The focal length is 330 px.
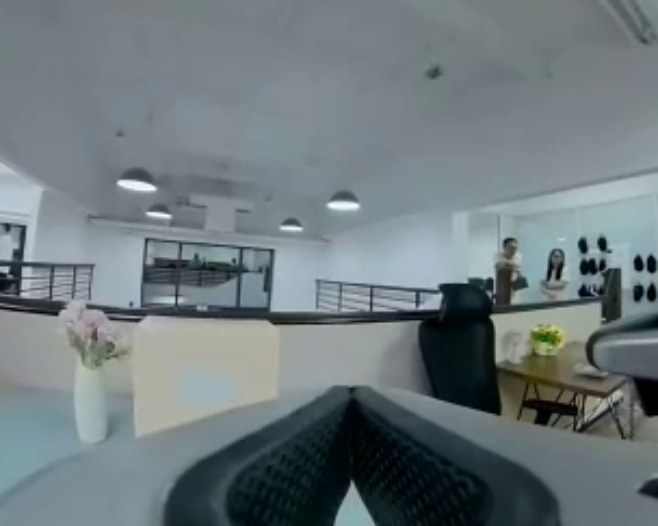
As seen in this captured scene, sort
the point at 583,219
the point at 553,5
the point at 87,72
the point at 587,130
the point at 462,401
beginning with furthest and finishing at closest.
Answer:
the point at 583,219 → the point at 87,72 → the point at 587,130 → the point at 553,5 → the point at 462,401

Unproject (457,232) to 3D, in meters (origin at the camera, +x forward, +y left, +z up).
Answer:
(4.761, -1.976, 0.445)

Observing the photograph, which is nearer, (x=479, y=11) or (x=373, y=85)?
(x=479, y=11)

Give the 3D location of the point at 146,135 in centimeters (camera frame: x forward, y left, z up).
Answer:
(498.5, 319.4, 214.4)

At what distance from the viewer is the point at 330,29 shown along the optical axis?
9.356 ft

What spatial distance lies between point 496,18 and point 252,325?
3.549 metres

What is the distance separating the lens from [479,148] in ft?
12.673

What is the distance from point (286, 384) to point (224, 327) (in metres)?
0.660

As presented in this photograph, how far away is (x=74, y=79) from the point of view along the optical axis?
3.342 meters

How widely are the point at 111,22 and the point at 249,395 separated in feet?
13.141

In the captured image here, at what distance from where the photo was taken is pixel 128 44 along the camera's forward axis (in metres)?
2.906

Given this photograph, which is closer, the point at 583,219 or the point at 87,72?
the point at 87,72

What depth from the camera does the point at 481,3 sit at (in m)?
2.265

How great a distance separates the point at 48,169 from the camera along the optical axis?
3.835 metres

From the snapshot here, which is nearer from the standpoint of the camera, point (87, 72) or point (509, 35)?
point (509, 35)

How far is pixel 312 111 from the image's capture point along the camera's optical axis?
4.484 meters

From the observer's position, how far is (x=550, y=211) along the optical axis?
15.414 feet

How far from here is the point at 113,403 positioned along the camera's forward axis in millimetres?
827

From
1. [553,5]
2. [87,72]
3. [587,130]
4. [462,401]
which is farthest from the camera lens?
[87,72]

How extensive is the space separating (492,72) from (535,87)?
55.8cm

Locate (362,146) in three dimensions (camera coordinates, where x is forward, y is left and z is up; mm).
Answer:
(5494, -587, 2069)

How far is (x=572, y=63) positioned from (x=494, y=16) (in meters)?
1.136

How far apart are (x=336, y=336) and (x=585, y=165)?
10.541 feet
